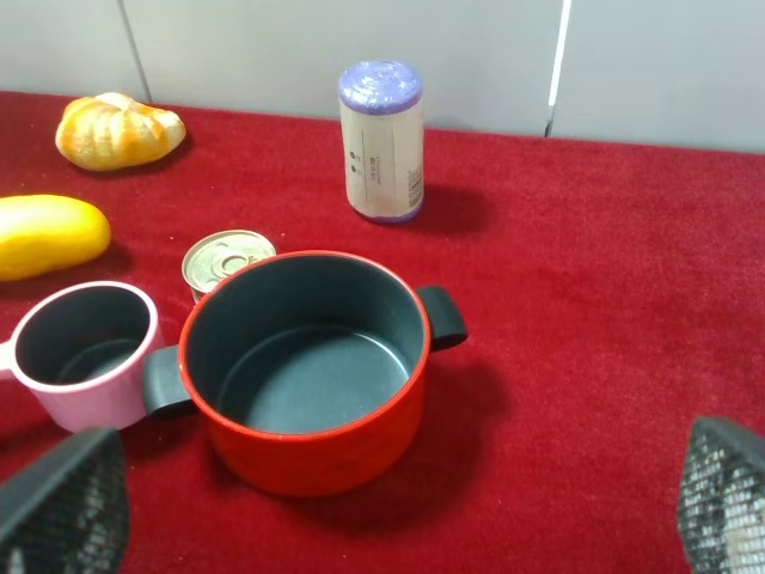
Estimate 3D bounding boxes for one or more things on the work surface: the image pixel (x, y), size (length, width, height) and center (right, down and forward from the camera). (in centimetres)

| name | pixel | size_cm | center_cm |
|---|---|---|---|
| red pot | [306, 370] | [14.4, 14.3, 7.0] | [-4.2, 5.3, 44.1] |

